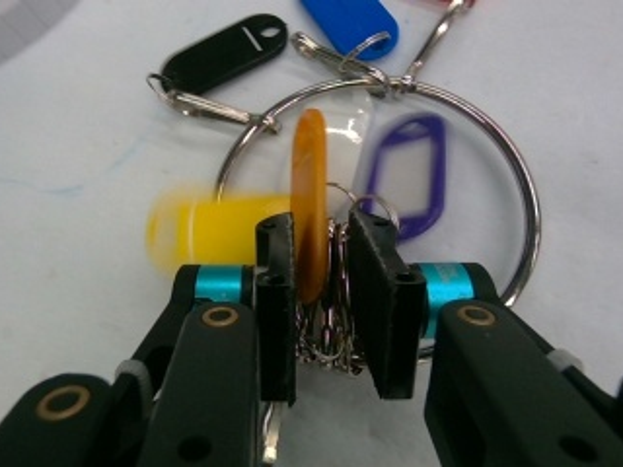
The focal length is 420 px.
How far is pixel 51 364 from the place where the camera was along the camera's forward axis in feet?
0.39

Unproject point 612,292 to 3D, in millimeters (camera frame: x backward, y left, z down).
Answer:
(-112, -75, 15)

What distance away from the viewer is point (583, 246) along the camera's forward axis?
0.12m

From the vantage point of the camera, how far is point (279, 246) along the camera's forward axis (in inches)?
3.31

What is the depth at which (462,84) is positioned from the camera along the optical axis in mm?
134

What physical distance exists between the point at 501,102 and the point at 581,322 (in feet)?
0.21

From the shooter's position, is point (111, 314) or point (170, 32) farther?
point (170, 32)

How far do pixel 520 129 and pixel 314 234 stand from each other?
75 millimetres

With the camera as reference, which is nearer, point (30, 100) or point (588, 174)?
point (588, 174)

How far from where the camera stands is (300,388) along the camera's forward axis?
0.11 metres

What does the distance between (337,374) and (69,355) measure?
0.08 meters

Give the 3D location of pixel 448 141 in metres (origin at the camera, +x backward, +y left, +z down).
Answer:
(-0.128, -0.040, -0.027)

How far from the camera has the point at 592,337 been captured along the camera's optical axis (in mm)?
109

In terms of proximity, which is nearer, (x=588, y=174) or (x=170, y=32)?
(x=588, y=174)

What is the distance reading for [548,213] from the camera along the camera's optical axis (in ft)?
0.39

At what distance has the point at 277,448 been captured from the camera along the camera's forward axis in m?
0.11

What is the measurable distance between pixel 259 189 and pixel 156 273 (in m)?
0.04
